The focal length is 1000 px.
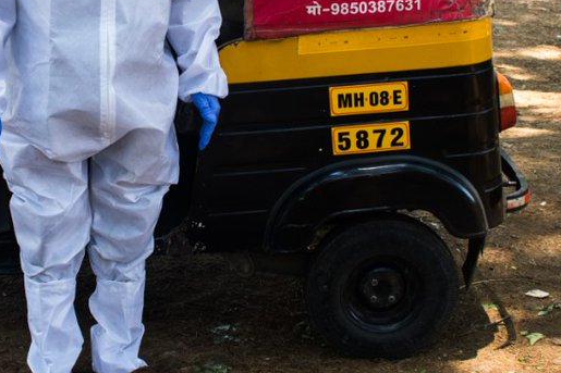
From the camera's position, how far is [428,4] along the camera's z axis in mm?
3325

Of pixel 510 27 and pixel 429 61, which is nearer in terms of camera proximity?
pixel 429 61

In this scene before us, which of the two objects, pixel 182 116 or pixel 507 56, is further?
pixel 507 56

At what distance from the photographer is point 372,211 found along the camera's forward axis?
3546 millimetres

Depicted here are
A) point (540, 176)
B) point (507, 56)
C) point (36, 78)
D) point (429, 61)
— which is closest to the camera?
point (36, 78)

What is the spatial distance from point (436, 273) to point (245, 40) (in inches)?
41.7

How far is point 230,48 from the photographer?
3300 mm

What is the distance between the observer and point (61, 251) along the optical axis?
10.1 feet

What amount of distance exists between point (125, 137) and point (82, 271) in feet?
5.07

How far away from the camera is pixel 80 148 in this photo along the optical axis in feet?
9.69

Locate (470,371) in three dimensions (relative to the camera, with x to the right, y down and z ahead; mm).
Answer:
(647, 634, 3611)

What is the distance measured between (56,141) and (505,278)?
7.37 feet

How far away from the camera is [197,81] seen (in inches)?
120

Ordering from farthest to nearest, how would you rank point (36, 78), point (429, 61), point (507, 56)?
1. point (507, 56)
2. point (429, 61)
3. point (36, 78)

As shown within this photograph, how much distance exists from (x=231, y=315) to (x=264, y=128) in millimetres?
970

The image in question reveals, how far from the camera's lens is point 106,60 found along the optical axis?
9.44ft

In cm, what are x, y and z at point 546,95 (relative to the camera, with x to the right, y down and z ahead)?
(197, -69, 764)

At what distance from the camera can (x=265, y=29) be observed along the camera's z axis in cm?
325

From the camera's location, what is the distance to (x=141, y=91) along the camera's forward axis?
2.98m

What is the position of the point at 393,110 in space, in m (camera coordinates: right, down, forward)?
(0.38, -0.26, 3.43)

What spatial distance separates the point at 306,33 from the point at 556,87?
500cm

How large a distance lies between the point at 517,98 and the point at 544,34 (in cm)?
279

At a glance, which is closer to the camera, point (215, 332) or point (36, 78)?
point (36, 78)
